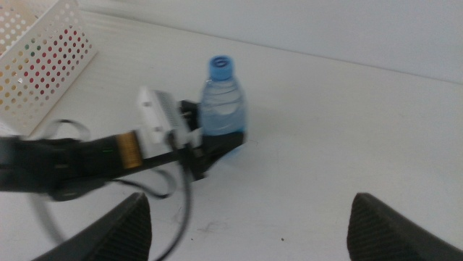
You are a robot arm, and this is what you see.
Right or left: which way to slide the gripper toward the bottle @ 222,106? It's left for the bottle @ 222,106.
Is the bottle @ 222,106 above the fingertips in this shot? Yes.
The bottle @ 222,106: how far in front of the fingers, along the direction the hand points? The bottle @ 222,106: 10.9in.
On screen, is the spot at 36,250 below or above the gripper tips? In the frame, the spot at 36,250 is below the gripper tips.
